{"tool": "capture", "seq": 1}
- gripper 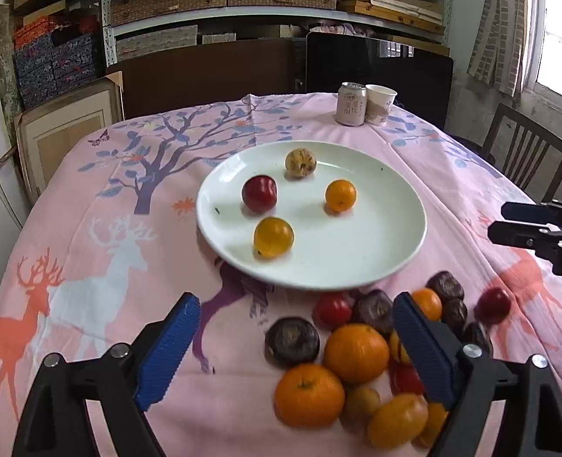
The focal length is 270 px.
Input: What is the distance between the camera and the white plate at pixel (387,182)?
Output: 33.6 centimeters
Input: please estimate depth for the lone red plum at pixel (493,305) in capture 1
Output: 18.5 centimeters
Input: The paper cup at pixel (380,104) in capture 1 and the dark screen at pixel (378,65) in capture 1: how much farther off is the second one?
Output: 60.9 centimeters
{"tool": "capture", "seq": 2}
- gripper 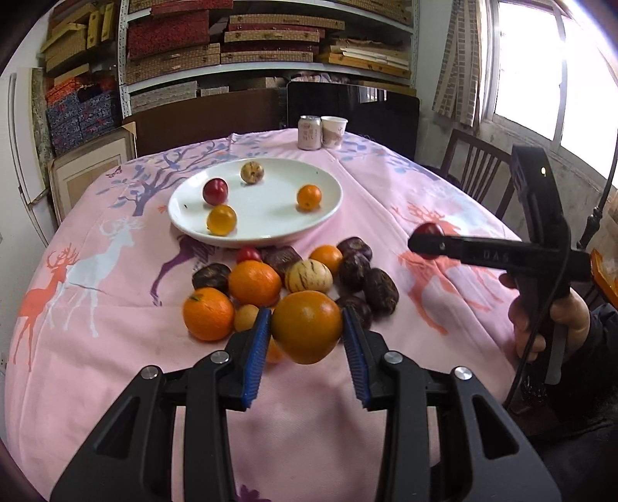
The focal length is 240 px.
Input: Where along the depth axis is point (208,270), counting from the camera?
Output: 22.4 centimeters
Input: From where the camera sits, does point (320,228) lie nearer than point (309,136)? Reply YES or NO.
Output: YES
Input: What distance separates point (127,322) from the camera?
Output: 18.4 centimeters
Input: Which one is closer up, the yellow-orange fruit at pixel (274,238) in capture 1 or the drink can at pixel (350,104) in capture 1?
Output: The yellow-orange fruit
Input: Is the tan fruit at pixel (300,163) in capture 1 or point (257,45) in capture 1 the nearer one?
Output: The tan fruit at pixel (300,163) in capture 1
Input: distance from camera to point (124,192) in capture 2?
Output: 40.5 centimeters
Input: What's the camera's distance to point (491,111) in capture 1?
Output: 111.2 centimeters
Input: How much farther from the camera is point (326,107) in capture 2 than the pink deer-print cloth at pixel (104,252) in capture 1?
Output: 92.1 centimeters
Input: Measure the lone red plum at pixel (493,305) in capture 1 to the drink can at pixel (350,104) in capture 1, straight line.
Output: 47.2 centimeters
